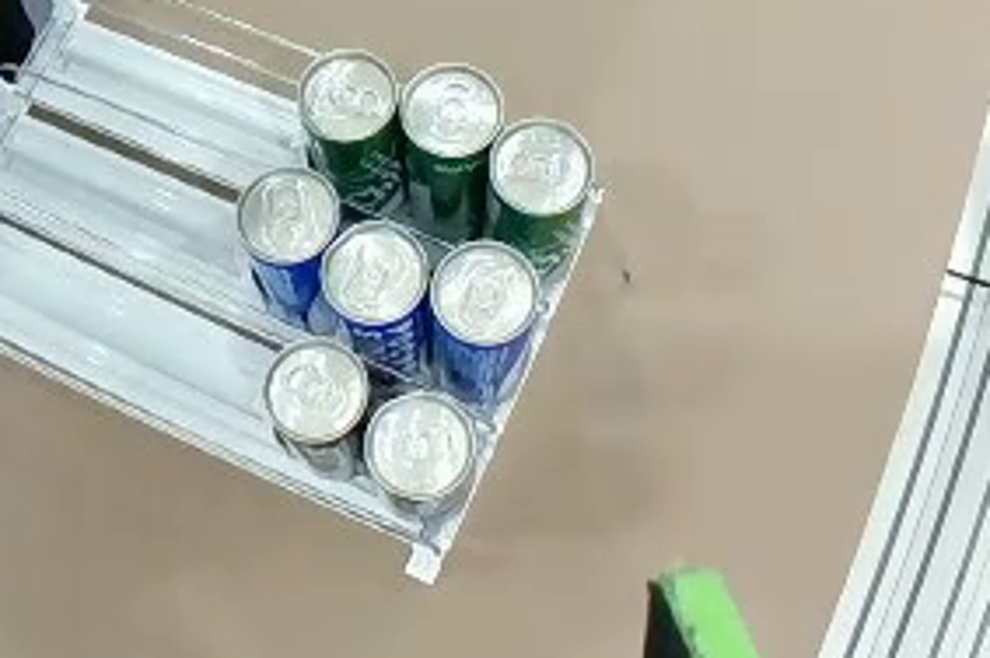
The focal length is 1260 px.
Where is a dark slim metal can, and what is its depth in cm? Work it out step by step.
Pixel: (351, 99)
Edges: (304, 136), (395, 130)
Apparent span = √((395 - 304)² + (136 - 130)²) = 91 px
Actual span ≈ 4.5 cm
Depth = focal length × actual span / apparent span = 1260 × 4.5 / 91 = 62.3 cm
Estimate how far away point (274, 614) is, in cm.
68.3
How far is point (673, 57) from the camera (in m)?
0.777
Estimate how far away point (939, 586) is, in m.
0.768
